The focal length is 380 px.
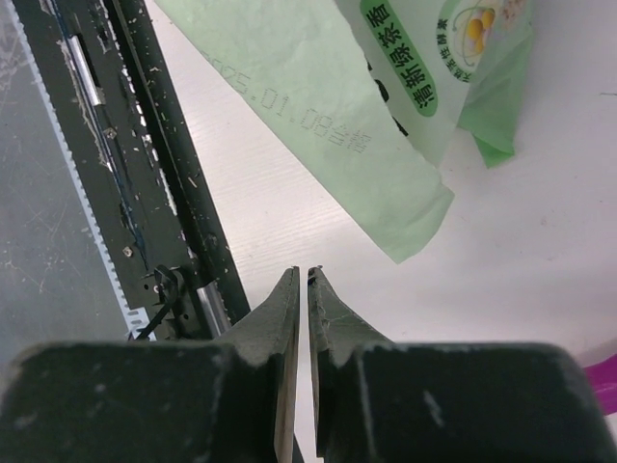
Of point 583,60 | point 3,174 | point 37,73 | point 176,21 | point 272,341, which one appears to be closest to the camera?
point 272,341

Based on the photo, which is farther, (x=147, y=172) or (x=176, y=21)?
(x=147, y=172)

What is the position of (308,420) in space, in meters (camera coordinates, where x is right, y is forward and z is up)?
(0.000, 0.365, -0.182)

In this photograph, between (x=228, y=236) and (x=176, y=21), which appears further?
(x=228, y=236)

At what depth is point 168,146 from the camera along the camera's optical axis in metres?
0.374

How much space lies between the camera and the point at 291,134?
0.133 meters

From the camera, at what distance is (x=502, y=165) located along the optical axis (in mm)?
252

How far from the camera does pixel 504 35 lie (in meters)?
0.184

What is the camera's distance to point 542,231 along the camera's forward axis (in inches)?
9.87

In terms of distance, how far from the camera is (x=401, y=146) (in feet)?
0.449

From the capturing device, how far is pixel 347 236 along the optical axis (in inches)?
12.06

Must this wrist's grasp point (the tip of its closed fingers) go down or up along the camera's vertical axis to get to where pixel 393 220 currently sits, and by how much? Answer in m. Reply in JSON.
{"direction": "up", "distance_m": 0.022}

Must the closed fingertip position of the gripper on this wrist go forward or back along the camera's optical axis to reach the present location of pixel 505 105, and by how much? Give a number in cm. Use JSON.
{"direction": "forward", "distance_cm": 7.7}

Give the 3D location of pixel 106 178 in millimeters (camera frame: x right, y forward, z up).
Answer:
(-212, 394, 57)

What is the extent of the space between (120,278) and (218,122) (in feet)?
0.709

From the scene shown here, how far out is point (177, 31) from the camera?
327 mm

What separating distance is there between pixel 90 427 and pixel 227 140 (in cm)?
32.2

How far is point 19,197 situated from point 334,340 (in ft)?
1.741

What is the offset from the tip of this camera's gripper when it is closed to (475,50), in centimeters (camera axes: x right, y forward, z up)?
(7.0, 0.3, 9.1)

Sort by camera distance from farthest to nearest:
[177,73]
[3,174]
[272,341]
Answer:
1. [3,174]
2. [177,73]
3. [272,341]

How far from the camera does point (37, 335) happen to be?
513mm

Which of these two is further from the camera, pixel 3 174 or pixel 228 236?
pixel 3 174

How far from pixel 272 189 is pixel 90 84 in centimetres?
22.6

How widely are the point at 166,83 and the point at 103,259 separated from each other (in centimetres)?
21.1

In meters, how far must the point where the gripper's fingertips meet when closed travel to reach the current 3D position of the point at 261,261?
0.200

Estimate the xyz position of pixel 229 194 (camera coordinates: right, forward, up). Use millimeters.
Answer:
(-71, 343, 35)
